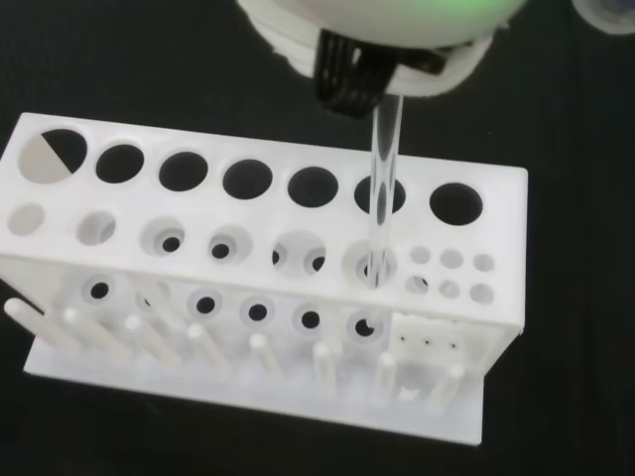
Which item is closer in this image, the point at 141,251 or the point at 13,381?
the point at 141,251

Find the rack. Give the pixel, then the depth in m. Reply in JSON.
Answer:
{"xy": [149, 341], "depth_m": 0.272}

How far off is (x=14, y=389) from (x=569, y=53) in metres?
0.387

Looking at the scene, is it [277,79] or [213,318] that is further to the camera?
[277,79]

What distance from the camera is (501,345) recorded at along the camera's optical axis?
0.842 feet

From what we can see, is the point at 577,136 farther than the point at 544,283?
Yes

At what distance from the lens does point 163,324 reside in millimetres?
320

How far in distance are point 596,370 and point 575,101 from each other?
171 millimetres

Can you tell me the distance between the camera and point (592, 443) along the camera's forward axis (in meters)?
0.293

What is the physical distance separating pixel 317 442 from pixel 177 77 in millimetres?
250

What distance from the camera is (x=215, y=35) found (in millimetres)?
418

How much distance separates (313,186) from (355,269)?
0.115 meters

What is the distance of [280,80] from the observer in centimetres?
39.9

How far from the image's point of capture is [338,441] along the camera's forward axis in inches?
11.68

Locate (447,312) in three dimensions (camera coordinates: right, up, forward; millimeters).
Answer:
(49, -29, 234)

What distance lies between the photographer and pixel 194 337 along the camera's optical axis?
0.253m

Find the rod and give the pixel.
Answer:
(384, 182)

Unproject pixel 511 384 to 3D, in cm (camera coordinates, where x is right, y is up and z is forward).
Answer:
(9.6, -7.3, 30.7)

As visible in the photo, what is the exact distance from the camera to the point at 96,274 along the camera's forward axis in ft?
1.110
